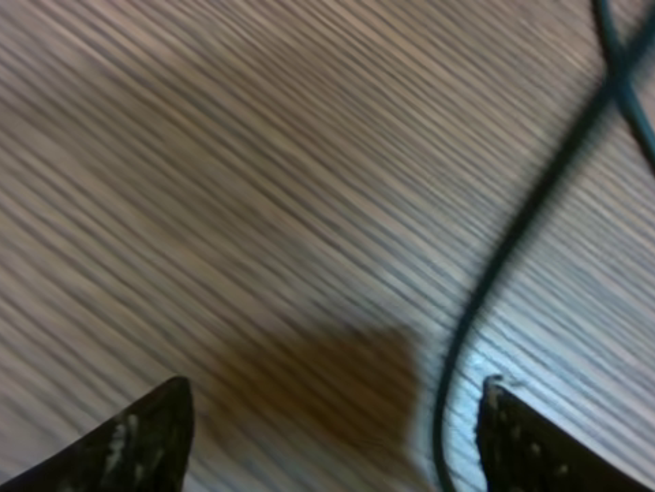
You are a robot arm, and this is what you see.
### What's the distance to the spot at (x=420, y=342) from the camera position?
about 12.3 centimeters

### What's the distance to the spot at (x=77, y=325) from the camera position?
about 11.7 centimeters

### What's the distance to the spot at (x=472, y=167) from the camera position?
about 13.0 centimeters

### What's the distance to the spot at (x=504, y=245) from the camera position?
about 12.8 centimeters

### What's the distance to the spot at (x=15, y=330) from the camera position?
about 11.6 centimeters

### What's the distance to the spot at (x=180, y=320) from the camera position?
about 11.9 centimeters

